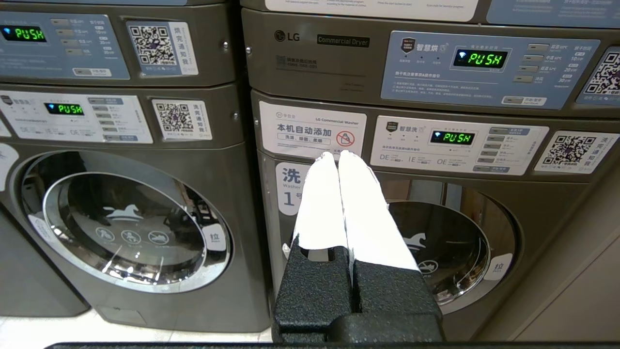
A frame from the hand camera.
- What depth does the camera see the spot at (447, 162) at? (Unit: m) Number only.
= 0.582
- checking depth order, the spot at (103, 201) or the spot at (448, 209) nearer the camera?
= spot at (448, 209)
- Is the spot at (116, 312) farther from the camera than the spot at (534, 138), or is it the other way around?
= spot at (116, 312)
